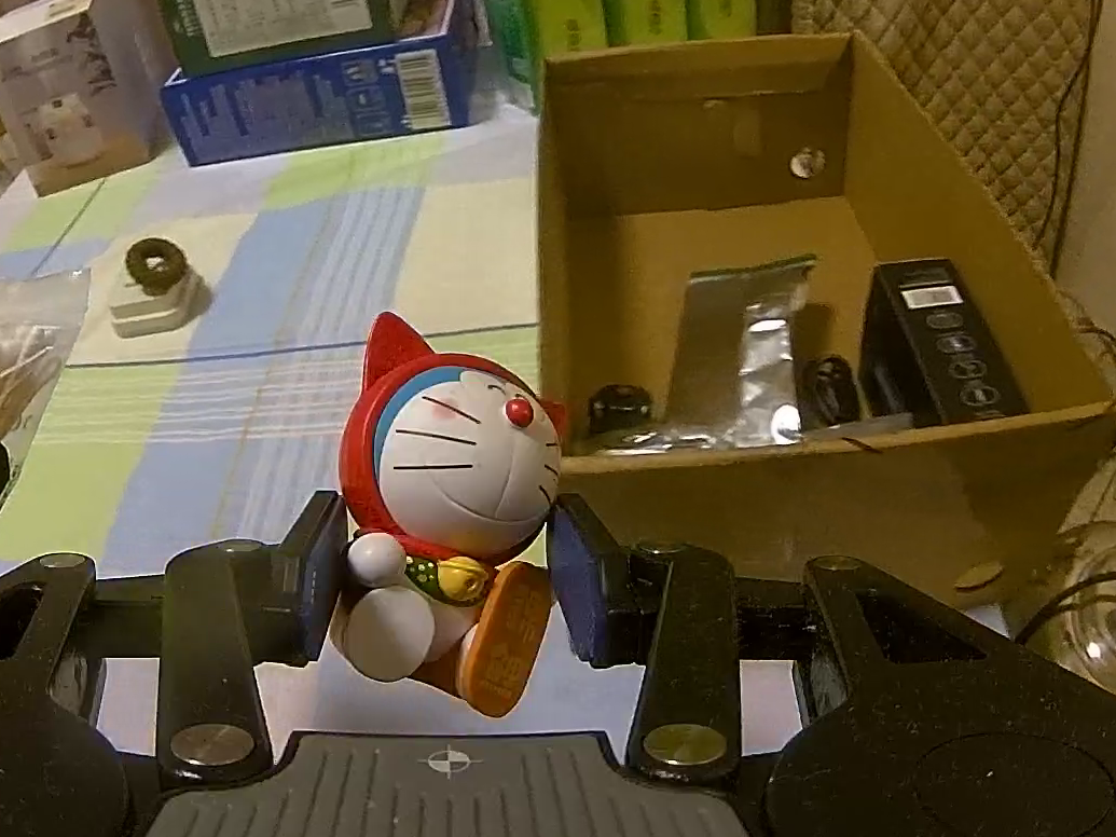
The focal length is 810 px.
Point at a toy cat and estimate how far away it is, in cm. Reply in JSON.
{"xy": [452, 456], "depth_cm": 12.9}
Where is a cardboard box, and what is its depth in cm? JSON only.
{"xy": [667, 174], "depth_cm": 53.3}
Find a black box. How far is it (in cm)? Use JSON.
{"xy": [932, 354], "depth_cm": 30.5}
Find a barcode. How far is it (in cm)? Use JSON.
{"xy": [416, 71], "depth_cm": 66.9}
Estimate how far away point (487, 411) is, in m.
0.133
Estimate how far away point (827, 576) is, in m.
0.083
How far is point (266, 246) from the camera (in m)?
0.623
